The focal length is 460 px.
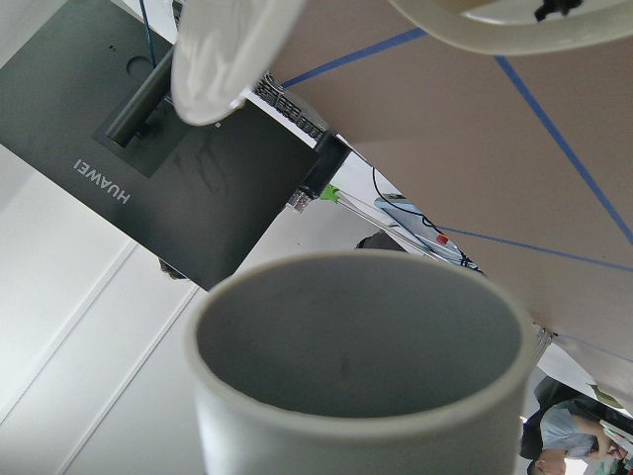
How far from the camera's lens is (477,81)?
0.434 meters

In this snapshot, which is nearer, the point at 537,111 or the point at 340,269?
the point at 340,269

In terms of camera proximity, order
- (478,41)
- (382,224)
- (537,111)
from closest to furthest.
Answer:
(478,41) → (537,111) → (382,224)

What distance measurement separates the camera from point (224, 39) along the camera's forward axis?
99 mm

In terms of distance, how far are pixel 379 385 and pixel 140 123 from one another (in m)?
0.686

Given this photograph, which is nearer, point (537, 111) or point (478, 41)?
point (478, 41)

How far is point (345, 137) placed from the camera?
769 mm

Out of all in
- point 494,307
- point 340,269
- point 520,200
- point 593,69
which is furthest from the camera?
point 520,200

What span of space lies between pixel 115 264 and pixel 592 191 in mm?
2449

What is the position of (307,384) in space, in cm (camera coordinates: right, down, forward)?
(-0.4, 4.9, 15.0)

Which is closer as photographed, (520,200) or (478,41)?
(478,41)

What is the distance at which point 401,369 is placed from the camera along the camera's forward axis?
0.149m

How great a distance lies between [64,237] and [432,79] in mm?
2388

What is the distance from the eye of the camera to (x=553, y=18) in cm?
15.9

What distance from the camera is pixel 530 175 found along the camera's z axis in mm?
519

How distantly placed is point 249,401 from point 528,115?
1.406 ft

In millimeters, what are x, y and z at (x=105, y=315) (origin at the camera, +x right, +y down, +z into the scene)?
(-1158, 432, 2492)

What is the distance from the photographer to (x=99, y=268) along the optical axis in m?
2.453

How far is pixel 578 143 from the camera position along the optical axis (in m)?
0.422

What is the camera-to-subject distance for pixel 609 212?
1.599 feet

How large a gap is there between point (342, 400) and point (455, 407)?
7.4 centimetres

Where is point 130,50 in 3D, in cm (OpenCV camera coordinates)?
(-33.2, -32.7, 80.8)

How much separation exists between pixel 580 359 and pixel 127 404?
235.9 cm
